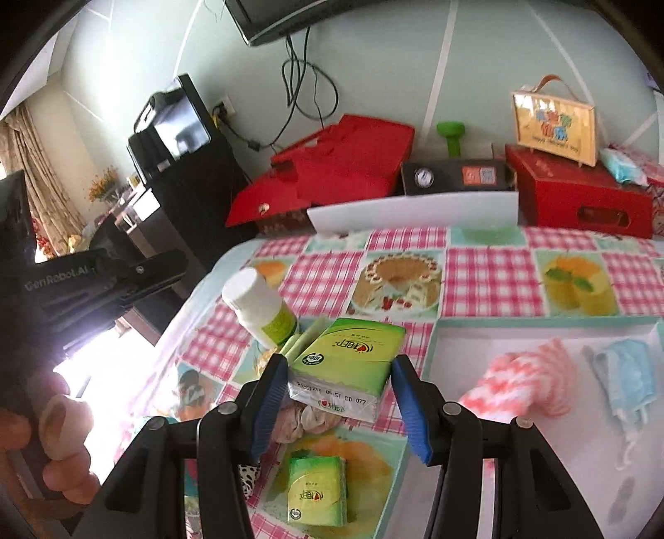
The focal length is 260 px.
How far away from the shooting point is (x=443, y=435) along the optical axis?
2.58 inches

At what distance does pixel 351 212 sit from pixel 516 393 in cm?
41.4

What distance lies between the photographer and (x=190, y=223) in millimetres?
625

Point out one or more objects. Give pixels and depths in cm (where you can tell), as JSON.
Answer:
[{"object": "white tray", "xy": [464, 331], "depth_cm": 22.2}, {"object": "white board", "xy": [415, 211], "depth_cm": 41.1}, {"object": "black cabinet", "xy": [196, 192], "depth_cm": 62.0}, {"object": "blue face mask", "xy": [626, 377]}, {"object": "pink-and-white zigzag cloth", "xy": [529, 383], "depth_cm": 12.8}, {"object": "green tissue pack", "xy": [346, 360], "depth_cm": 11.6}]

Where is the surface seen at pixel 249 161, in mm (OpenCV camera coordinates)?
(-313, -471, 795)

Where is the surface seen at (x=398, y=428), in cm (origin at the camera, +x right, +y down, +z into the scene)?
(5.4, 11.9, 19.7)

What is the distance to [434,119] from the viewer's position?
51.0 cm

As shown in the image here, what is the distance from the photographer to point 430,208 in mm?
394

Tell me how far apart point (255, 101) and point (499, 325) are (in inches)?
34.62

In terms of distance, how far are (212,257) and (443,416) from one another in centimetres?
76.4

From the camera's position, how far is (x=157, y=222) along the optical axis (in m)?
0.767

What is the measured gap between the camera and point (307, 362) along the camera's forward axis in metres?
0.118

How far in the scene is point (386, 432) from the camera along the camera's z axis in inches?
7.78

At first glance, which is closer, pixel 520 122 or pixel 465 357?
pixel 465 357

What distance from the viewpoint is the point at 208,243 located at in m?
0.679

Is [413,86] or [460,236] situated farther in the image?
[413,86]

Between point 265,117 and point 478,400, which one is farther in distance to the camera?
point 265,117

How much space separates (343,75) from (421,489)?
81.6cm
